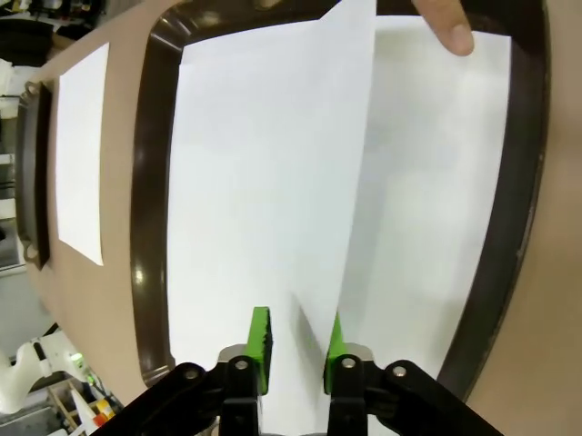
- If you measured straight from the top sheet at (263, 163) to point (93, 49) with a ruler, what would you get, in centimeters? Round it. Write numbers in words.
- thirty-seven centimetres
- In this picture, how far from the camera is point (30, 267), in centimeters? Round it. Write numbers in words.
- seventy-three centimetres
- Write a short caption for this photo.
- Gripper lifting white paper from a dark tray
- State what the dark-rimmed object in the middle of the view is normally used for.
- It looks like a tray, which is normally used for holding or carrying things.
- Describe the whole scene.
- A gripper with green fingertips is holding the edge of a white sheet of paper over a large dark tray on a tan surface. More white paper lies in the tray, and a person's finger is visible at the top. To the left are another white sheet, a smaller dark tray-like object and a cluttered background with a white robot arm.
